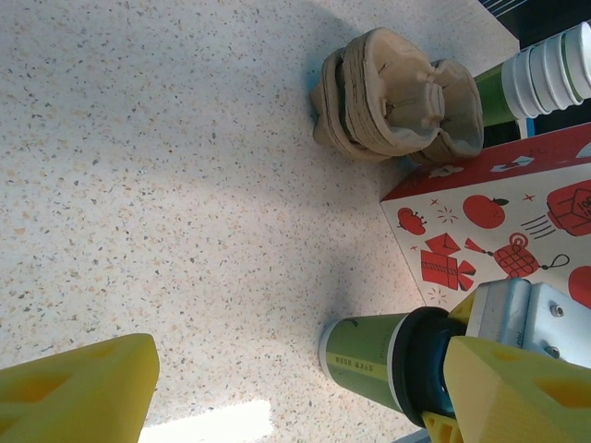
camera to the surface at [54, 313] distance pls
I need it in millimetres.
220 mm or so.
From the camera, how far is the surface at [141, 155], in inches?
10.4 in or so.
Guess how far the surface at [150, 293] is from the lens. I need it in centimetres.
Around 25.6 cm.
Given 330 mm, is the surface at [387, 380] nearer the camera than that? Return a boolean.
True
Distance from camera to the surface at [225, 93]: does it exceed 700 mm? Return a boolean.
False
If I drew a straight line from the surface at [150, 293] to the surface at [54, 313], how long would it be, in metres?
roughly 0.058 m
